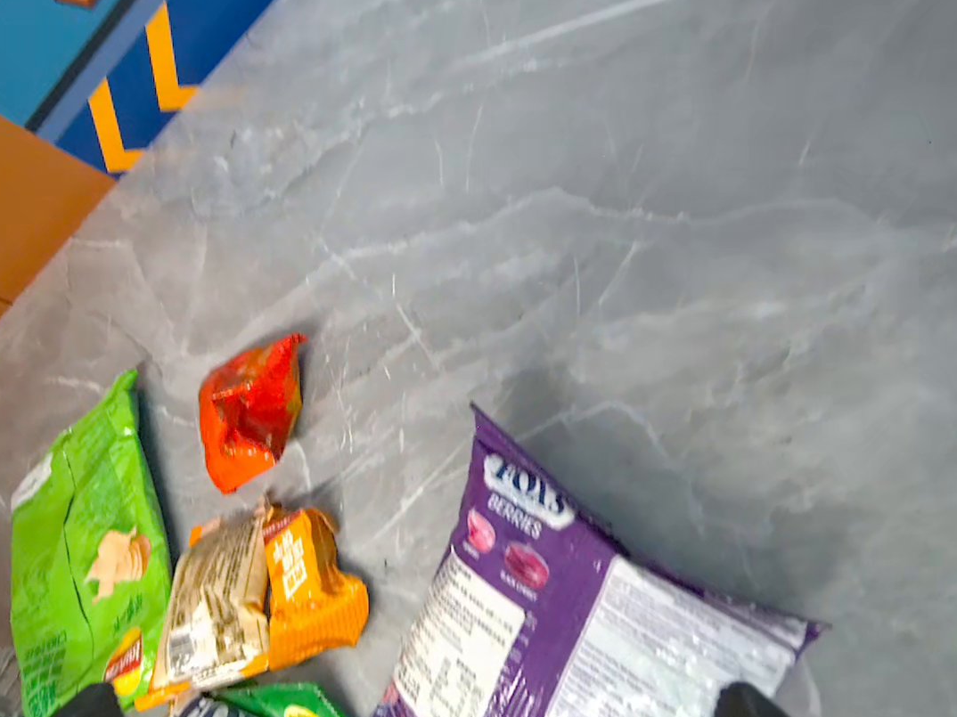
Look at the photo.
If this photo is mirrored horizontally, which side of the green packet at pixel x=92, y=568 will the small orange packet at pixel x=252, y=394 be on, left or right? left
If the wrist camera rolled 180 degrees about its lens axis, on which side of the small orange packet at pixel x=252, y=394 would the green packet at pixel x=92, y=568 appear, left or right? right
